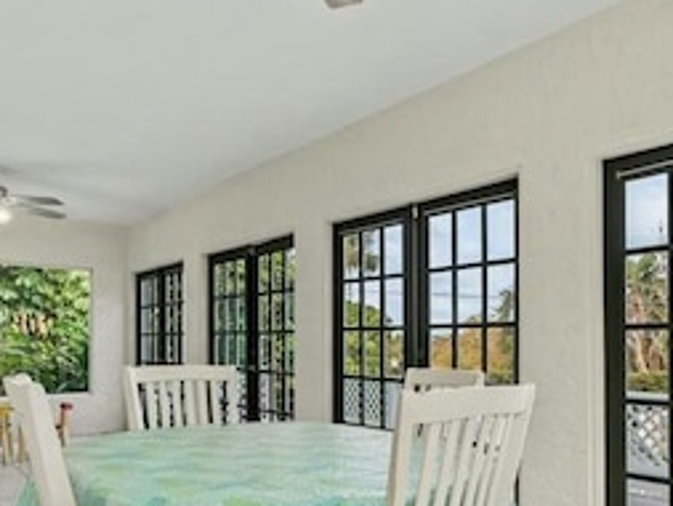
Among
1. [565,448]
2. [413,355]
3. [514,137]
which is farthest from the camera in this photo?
[413,355]

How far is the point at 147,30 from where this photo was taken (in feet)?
11.1

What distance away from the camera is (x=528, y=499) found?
2794mm

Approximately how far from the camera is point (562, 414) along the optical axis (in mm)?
2676

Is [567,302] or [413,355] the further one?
[413,355]

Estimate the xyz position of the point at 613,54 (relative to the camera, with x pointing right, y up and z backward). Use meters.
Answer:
(1.21, 0.84, -2.68)

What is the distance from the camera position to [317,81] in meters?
3.77

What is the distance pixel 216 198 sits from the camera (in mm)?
6145

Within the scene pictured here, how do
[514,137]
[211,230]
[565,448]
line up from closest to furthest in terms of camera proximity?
[565,448], [514,137], [211,230]

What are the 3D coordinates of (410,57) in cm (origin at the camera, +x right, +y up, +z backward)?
(42, 95, -336)

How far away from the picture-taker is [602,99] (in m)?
2.70

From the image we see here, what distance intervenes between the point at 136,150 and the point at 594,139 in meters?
3.61

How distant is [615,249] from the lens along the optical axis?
104 inches

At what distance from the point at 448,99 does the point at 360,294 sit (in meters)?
1.39

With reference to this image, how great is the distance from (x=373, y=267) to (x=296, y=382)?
1.16 meters

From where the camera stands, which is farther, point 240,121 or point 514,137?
point 240,121

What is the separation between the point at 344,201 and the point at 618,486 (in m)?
2.55

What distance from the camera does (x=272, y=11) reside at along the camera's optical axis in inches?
122

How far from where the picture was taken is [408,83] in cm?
367

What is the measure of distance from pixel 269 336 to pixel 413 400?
4.23m

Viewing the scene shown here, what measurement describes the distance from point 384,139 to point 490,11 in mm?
1275

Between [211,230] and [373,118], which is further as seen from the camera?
[211,230]

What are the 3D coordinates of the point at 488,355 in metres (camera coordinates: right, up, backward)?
(0.82, -0.55, -3.23)
